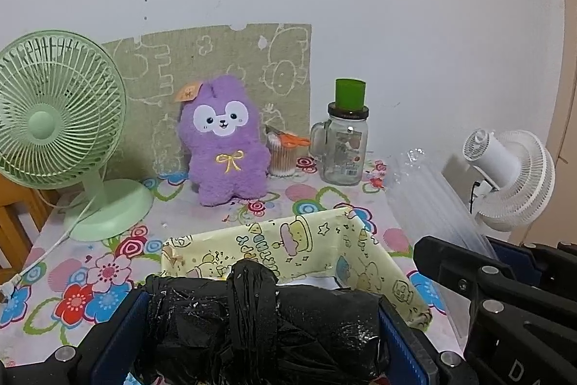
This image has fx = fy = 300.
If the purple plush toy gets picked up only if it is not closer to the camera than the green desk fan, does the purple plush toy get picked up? yes
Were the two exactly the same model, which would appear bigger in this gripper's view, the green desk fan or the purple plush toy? the green desk fan
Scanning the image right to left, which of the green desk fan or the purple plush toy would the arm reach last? the green desk fan
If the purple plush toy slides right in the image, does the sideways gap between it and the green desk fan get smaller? no
